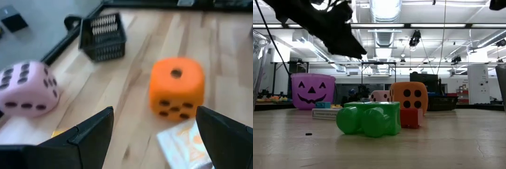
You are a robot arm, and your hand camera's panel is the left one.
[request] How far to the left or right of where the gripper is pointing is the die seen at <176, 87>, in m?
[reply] right by 0.037 m
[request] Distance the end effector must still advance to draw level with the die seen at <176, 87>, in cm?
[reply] approximately 10.2 cm
